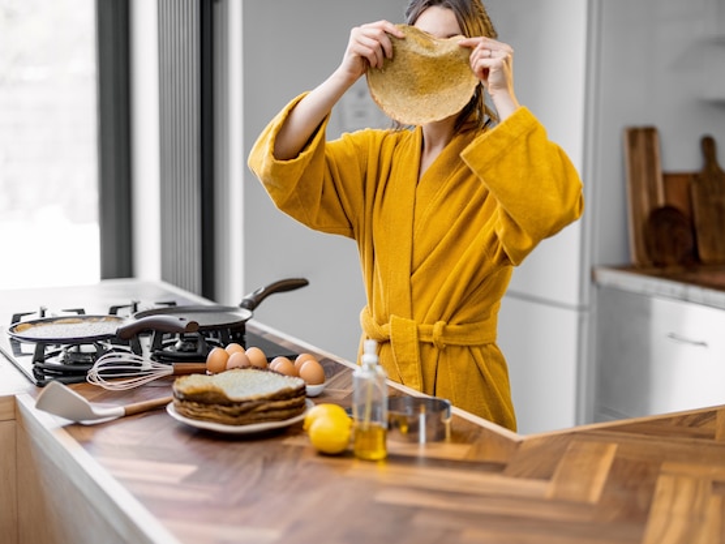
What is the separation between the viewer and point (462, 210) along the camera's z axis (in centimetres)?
203

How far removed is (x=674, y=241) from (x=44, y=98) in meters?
2.23

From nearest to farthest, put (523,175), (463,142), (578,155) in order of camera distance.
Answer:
(523,175)
(463,142)
(578,155)

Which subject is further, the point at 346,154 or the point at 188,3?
the point at 188,3

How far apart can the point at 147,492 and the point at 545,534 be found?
0.50 metres

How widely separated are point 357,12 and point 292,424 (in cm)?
226

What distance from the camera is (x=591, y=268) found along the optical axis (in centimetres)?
343

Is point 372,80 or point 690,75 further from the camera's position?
point 690,75

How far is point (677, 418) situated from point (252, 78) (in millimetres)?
2116

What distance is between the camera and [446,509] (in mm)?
1245

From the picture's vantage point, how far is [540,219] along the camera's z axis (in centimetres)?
176

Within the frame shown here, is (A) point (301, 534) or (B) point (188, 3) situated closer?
(A) point (301, 534)

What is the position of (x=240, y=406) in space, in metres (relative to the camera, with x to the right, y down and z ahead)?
(-0.18, 0.20, 1.53)

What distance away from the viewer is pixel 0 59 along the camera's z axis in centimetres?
350

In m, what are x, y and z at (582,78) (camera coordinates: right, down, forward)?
(0.71, -0.62, 3.32)

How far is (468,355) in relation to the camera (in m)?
2.04

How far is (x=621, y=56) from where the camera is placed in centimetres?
336

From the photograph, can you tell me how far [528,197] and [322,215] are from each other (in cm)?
54

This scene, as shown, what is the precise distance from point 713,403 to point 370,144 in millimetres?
1501

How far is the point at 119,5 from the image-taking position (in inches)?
145

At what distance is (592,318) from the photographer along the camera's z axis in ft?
11.3

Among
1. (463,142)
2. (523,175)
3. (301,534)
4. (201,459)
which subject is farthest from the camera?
(463,142)

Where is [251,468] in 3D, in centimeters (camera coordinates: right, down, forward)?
(-15, 27, 140)
